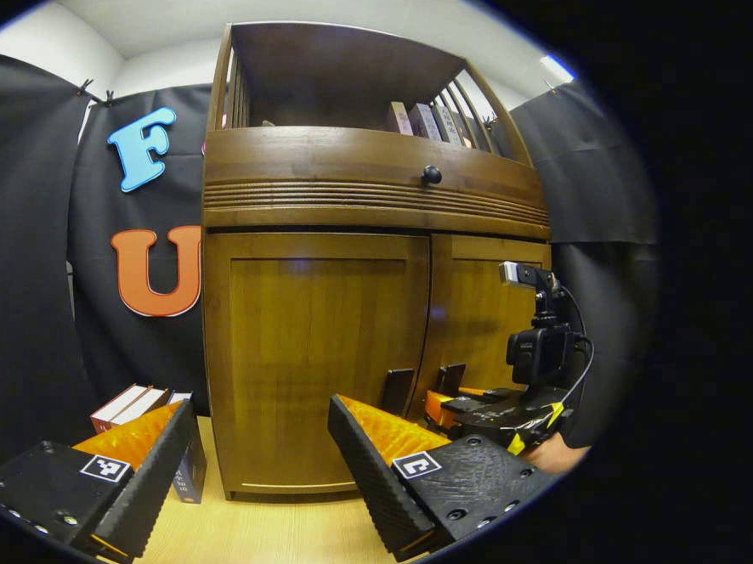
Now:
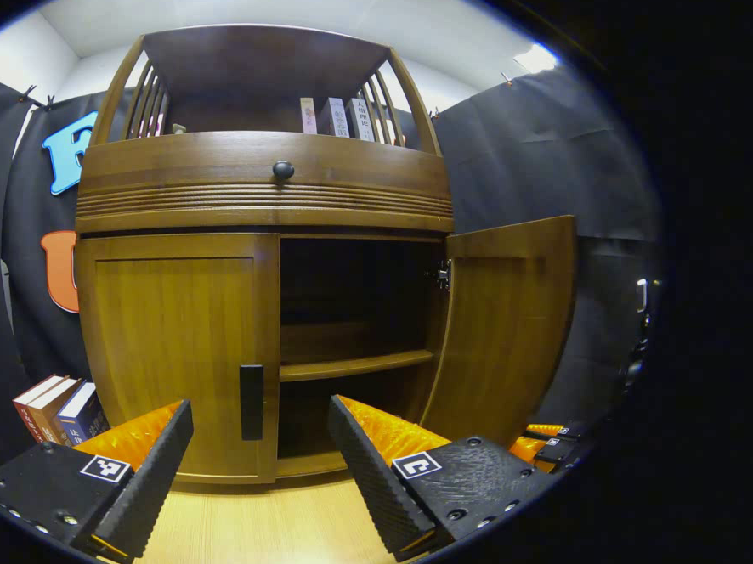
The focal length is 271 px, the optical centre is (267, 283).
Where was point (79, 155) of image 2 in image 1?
[151, 151]
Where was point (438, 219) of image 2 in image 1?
[540, 228]
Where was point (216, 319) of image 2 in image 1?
[366, 324]
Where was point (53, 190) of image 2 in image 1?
[124, 187]
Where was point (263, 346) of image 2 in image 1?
[407, 350]
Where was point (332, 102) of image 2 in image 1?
[421, 108]
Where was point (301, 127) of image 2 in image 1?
[399, 131]
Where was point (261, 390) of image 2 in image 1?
[406, 396]
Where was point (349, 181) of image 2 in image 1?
[476, 189]
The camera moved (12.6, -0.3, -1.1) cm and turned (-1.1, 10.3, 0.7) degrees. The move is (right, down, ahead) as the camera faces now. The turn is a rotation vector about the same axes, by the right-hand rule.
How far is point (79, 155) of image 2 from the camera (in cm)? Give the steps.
In image 1: (151, 151)
Lens distortion: too large to triangulate
Depth by eye ≈ 64.9 cm
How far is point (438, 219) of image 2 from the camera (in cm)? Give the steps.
In image 1: (540, 228)
Lens distortion: too large to triangulate
Depth by eye ≈ 33.9 cm
